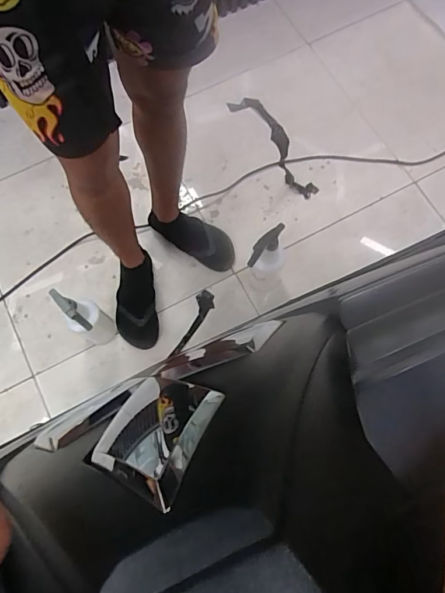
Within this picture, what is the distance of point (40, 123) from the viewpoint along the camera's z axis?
61.3cm

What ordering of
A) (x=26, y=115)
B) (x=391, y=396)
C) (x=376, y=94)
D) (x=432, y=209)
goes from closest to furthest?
1. (x=391, y=396)
2. (x=26, y=115)
3. (x=432, y=209)
4. (x=376, y=94)

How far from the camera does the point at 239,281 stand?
1.167m

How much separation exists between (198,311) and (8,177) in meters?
0.719

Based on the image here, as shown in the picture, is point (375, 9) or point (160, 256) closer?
point (160, 256)

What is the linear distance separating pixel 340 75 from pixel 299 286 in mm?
734

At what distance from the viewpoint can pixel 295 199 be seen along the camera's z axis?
4.040 feet

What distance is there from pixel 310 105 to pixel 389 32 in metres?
0.399

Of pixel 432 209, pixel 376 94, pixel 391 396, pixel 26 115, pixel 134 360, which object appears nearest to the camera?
pixel 391 396

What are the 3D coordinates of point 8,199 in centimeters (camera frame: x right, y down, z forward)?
(-63.1, -28.5, 125.8)

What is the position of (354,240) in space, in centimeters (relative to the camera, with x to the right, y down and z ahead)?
(38.2, -16.1, 123.0)

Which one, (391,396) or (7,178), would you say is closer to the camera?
(391,396)

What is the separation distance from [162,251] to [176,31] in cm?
61.8

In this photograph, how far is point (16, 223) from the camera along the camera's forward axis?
1.231 metres

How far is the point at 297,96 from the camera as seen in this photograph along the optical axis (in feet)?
4.438

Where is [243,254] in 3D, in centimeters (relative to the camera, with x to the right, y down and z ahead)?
(5.8, -11.8, 118.5)

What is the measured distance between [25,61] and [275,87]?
3.274 ft

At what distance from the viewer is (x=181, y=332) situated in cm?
112.8

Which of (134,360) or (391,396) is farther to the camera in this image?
(134,360)

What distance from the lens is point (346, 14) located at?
144.3 centimetres

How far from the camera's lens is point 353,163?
127.2 cm

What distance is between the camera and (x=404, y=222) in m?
1.219

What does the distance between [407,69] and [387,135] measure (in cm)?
27.6
